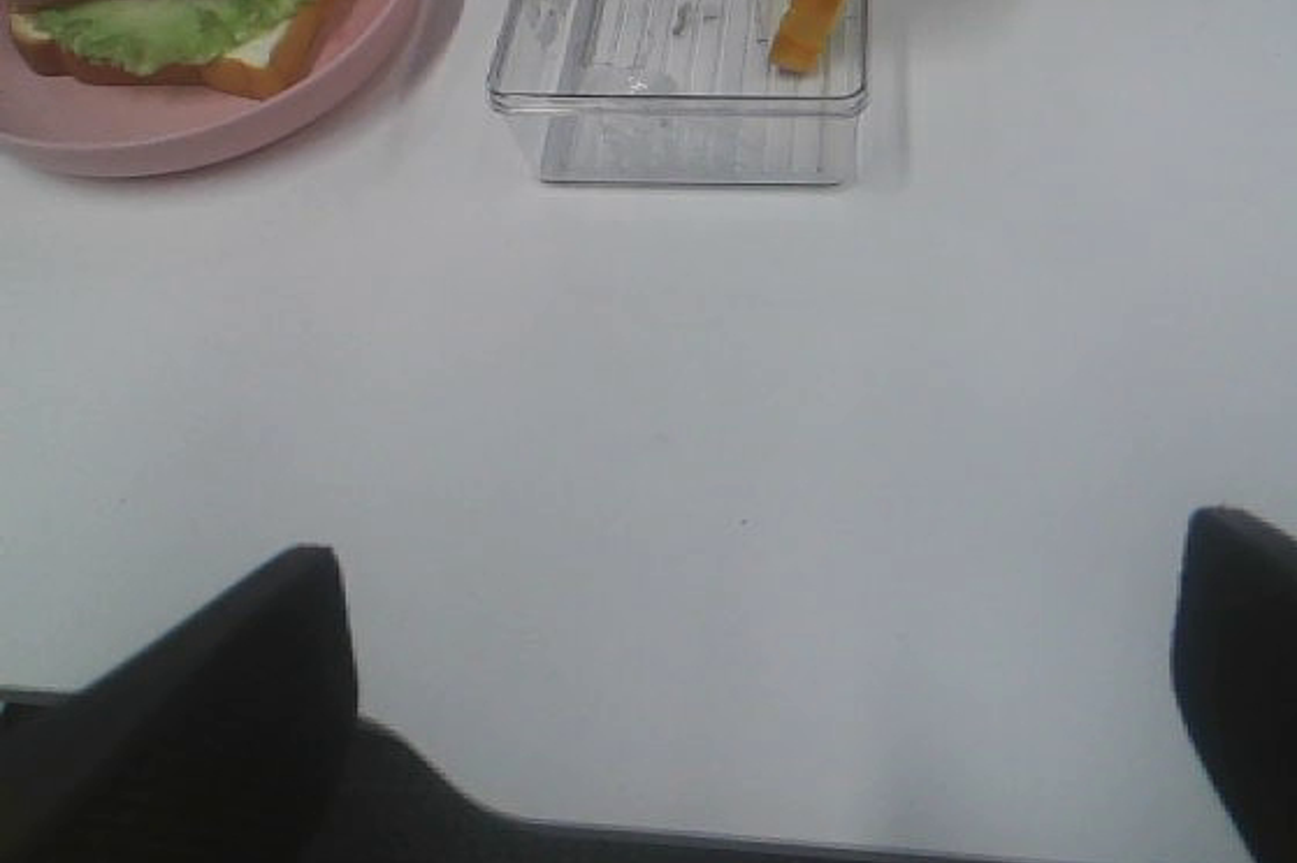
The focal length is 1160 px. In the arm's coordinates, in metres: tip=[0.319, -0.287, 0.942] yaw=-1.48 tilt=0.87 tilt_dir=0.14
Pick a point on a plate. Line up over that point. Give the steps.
Plate: at (75, 128)
Spot straight below the gripper: (776, 814)
Error right in the image ≈ -0.266 m
Error up in the image ≈ 0.252 m
Image right, in the arm's axes = (cos(yaw), sin(yaw)) = (cos(-1.48), sin(-1.48)) = (0.091, -0.996)
Image up, in the arm's axes = (-sin(yaw), cos(yaw)) = (0.996, 0.091)
Move = error right * image right + error up * image up = -0.266 * (0.091, -0.996) + 0.252 * (0.996, 0.091) = (0.227, 0.288) m
Goal = tip + move = (0.319, -0.287) + (0.227, 0.288) = (0.546, 0.001) m
Distance to move = sqrt(0.227^2 + 0.288^2) = 0.367 m
Lined up before moving (within 0.02 m)? 0.367 >= 0.02, so no
